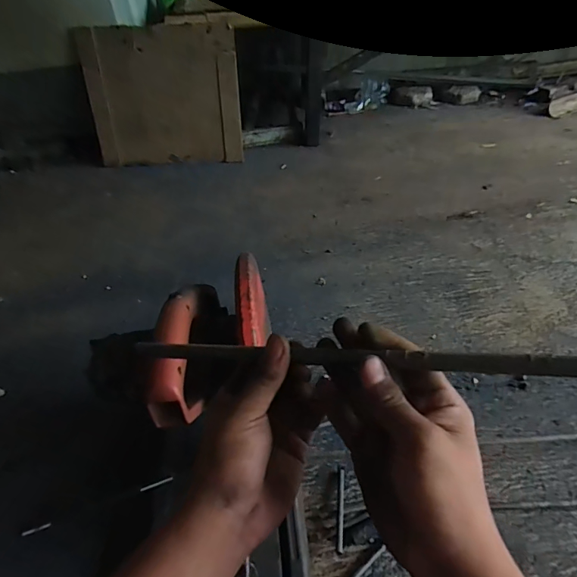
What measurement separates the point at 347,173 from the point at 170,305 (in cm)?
138.6

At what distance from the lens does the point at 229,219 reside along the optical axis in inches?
57.91

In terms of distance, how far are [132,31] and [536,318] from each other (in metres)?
1.686

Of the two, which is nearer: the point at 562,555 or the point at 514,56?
the point at 562,555

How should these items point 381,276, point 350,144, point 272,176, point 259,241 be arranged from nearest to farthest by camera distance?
point 381,276 < point 259,241 < point 272,176 < point 350,144

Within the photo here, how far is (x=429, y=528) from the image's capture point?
0.709ft

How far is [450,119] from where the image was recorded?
2.136 meters

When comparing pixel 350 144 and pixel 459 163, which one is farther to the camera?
pixel 350 144

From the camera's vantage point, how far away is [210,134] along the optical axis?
5.905 feet

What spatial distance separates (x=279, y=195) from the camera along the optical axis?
162.5 cm

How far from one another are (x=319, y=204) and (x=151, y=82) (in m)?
0.842

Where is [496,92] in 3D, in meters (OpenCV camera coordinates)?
(1.107, -1.042, 2.257)

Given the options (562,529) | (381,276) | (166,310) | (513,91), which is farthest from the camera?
(513,91)

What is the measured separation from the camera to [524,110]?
2.154 m

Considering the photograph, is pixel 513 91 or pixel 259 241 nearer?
pixel 259 241

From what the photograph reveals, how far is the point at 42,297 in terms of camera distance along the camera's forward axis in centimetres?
116.5

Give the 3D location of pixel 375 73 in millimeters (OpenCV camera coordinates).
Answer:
(454, -1123, 2219)

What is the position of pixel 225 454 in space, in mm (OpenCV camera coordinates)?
(-37, 98, 249)

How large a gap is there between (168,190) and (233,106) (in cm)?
49.8

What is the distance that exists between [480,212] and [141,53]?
1.386 meters

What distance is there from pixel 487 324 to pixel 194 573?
1.016m

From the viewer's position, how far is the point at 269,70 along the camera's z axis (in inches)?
83.84

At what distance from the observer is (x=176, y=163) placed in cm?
183.6
